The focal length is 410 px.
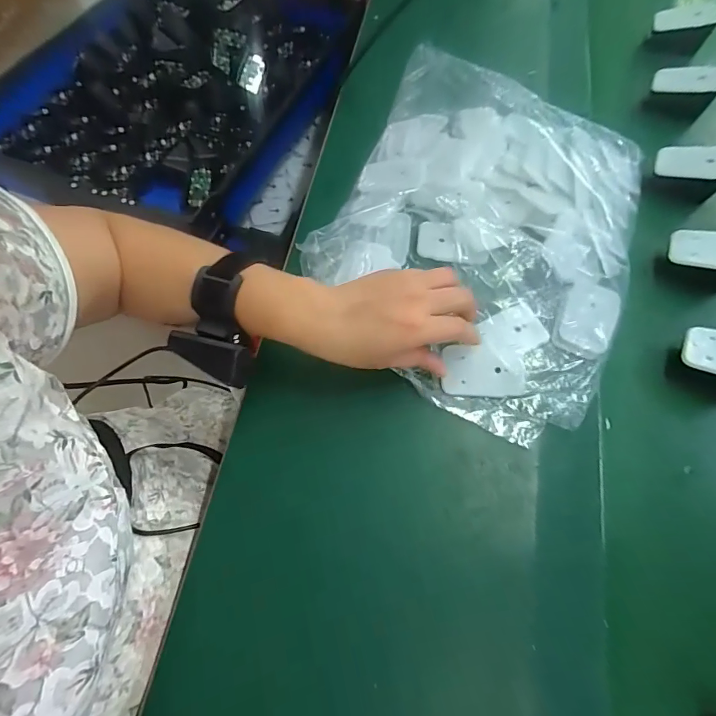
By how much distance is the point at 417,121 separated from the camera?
0.46 metres

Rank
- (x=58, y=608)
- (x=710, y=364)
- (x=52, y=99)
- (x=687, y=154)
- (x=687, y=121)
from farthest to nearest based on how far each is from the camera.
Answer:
(x=52, y=99), (x=687, y=121), (x=687, y=154), (x=710, y=364), (x=58, y=608)

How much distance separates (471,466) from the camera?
33.0 cm

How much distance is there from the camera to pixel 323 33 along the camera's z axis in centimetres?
76.6

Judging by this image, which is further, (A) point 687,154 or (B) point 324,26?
(B) point 324,26

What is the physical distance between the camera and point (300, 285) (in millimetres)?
298

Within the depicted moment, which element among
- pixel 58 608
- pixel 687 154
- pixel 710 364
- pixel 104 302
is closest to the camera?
pixel 58 608

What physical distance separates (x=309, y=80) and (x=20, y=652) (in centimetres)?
77.3

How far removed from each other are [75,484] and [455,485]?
10.14 inches

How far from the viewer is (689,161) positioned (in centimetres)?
41.2

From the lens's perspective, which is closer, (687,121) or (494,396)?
(494,396)

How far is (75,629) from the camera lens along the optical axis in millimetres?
194

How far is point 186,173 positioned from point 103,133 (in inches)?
6.95

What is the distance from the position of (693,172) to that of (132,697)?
0.66 meters

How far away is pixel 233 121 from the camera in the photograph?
68.7cm

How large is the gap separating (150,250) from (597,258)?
375 mm

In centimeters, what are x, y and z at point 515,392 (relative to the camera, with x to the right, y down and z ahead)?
(13.2, 2.9, 34.5)

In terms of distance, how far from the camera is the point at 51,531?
18.4cm

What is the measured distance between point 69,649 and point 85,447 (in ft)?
0.30

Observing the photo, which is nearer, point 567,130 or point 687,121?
point 567,130

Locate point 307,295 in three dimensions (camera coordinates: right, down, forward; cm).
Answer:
(-3.6, -4.5, 29.4)

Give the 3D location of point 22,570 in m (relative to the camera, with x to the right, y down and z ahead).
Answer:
(-0.144, 0.091, 0.177)

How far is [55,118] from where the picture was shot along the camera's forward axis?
0.67 meters
